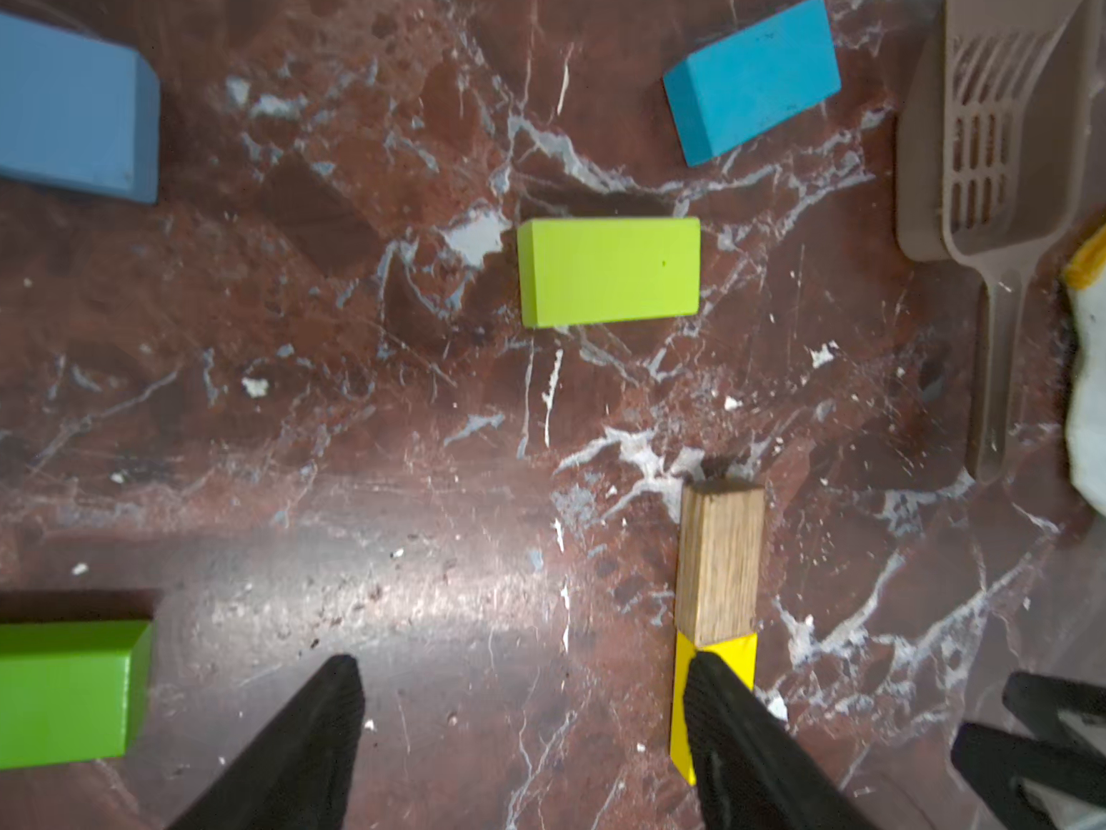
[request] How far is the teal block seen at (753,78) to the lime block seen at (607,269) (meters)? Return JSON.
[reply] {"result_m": 0.081}
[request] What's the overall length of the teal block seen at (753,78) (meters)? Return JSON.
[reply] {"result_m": 0.064}
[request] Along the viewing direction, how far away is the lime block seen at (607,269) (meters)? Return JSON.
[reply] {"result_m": 0.154}
